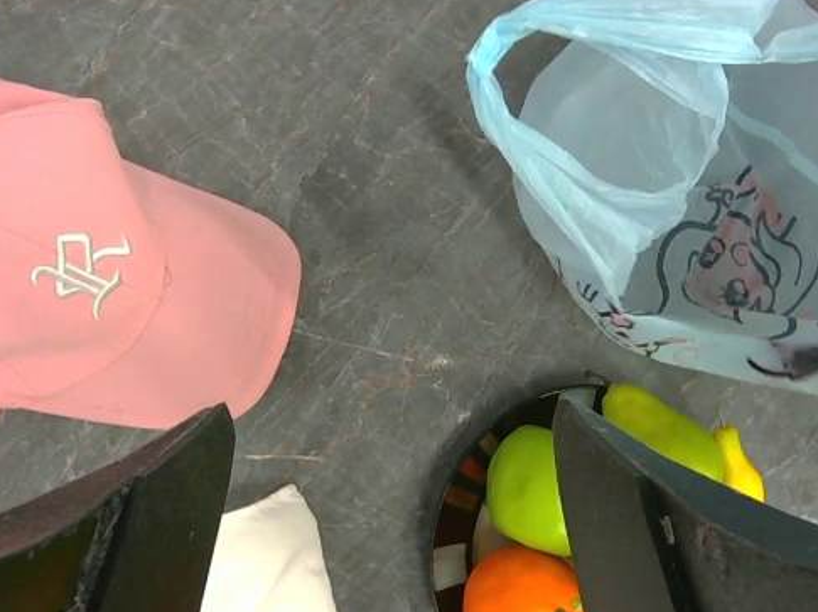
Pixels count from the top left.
Compared with the fingertips, the fake fruits near (530, 609) sits off to the side by 8 cm right.
In camera coordinates, the fake fruits near (530, 609) has a depth of 37 cm.
